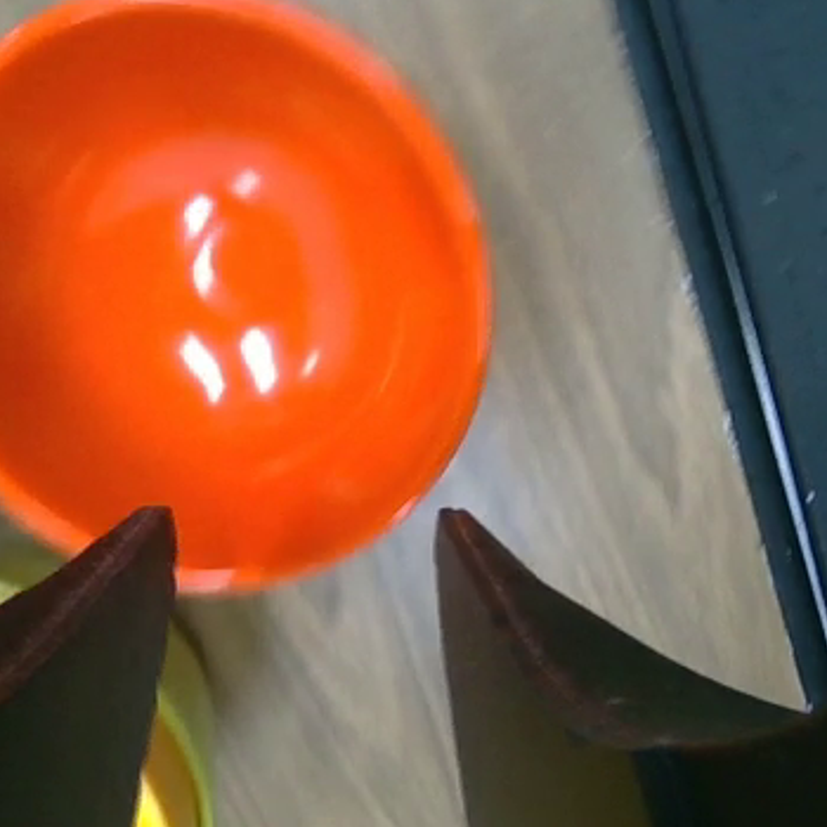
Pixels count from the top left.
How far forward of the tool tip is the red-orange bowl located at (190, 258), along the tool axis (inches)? about 3.2 inches
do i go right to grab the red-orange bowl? no
